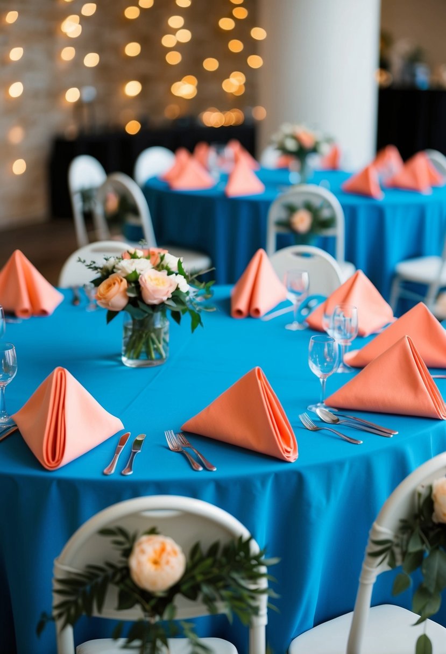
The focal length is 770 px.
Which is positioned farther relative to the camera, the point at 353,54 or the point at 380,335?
the point at 353,54

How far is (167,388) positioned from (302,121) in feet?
17.1

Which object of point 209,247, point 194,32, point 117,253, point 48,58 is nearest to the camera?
point 117,253

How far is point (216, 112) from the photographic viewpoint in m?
10.9

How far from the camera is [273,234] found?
14.1ft

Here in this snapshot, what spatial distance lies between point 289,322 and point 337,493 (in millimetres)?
964

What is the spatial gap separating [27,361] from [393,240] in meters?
2.79

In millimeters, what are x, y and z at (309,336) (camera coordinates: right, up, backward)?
(273, -30, -2432)

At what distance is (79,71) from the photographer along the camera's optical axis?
880cm

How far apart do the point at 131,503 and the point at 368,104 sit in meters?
6.09

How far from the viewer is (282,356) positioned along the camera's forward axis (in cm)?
226

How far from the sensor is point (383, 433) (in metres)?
1.76

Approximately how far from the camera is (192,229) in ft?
15.9

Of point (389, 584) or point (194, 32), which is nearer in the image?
point (389, 584)

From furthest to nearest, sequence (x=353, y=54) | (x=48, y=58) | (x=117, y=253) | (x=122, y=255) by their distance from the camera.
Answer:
(x=48, y=58)
(x=353, y=54)
(x=117, y=253)
(x=122, y=255)

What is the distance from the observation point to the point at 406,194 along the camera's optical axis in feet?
15.3

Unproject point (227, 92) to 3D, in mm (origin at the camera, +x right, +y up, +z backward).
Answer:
(70, 3364, -11008)

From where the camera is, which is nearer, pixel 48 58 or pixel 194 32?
pixel 48 58

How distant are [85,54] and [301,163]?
4.89 m

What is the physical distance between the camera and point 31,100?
8.12 m

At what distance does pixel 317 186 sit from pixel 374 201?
431 mm

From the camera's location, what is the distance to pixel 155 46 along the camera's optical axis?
998cm

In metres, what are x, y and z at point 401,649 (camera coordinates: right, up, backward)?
(0.38, -0.68, -1.61)
